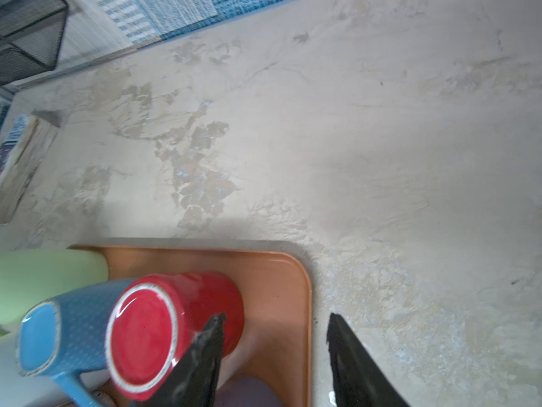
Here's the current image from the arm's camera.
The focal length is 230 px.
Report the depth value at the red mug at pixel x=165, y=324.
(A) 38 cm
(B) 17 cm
B
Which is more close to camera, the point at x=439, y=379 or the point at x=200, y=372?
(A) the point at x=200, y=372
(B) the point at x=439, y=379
A
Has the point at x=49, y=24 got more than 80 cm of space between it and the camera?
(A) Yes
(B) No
B
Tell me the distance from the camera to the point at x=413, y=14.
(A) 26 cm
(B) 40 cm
A
